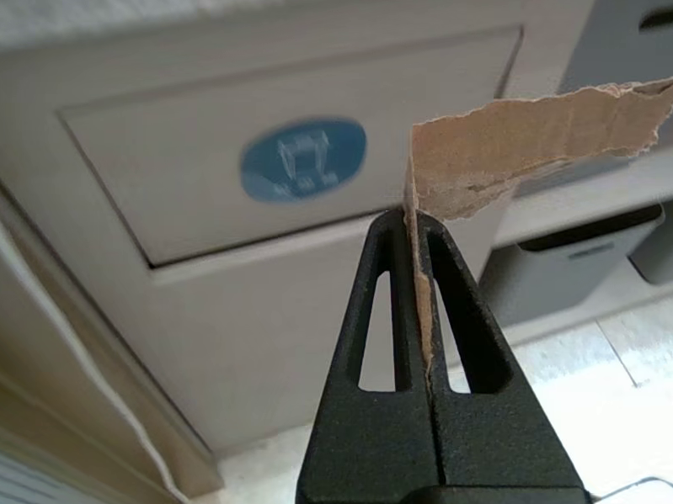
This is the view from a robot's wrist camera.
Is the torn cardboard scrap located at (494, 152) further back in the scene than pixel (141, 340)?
No.

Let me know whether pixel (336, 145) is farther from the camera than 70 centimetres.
No.

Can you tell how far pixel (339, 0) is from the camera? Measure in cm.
30.8

